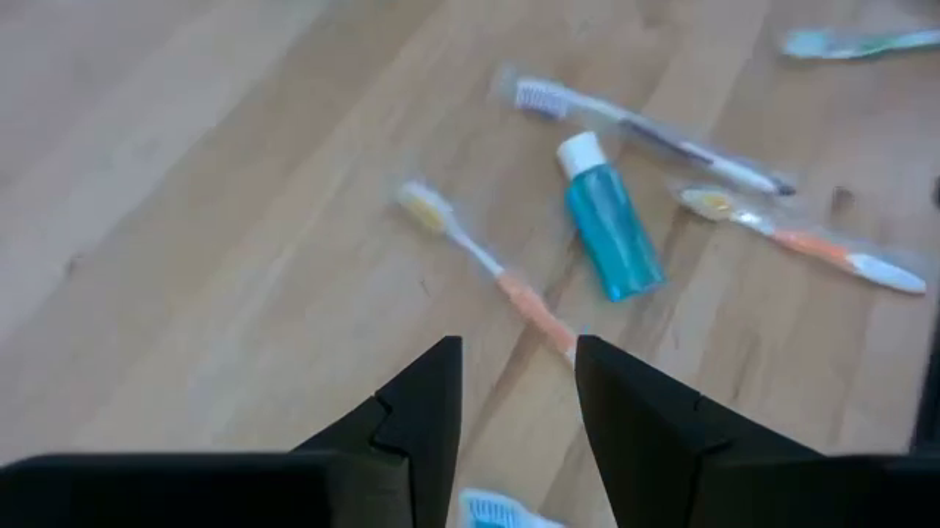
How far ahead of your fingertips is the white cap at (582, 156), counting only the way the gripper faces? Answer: 16.7 centimeters.
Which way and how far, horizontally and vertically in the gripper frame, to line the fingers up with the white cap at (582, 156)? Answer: Right 4.8 centimeters, then up 2.5 centimeters.
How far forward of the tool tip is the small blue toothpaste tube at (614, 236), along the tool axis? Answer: 14.4 centimeters.
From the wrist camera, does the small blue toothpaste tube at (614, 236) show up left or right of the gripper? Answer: Right.
